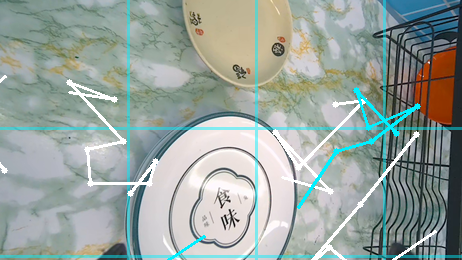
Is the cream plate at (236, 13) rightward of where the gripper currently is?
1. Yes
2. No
2
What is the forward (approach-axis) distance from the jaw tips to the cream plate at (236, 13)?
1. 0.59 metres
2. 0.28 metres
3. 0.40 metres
2
